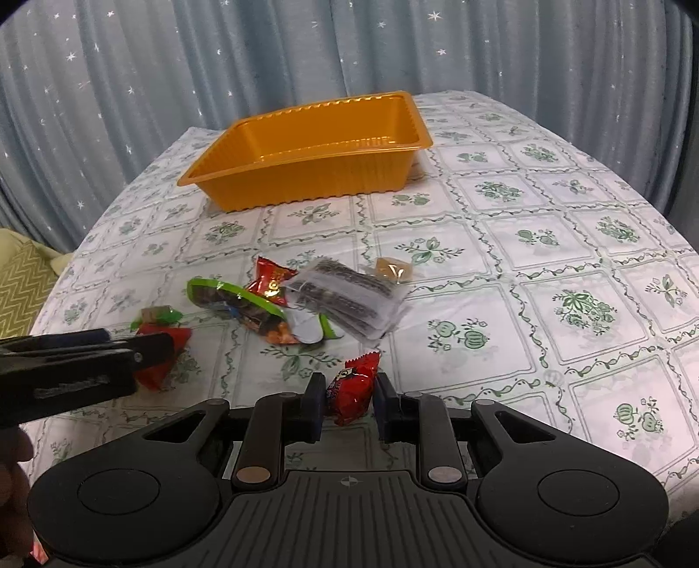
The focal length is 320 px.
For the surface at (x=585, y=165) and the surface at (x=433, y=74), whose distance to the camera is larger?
surface at (x=433, y=74)

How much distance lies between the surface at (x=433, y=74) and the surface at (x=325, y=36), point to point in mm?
287

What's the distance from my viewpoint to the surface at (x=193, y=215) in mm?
385

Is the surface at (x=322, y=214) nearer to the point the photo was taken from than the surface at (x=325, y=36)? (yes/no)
Yes

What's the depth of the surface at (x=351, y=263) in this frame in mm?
262

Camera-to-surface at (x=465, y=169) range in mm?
347

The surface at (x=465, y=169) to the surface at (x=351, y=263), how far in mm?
204

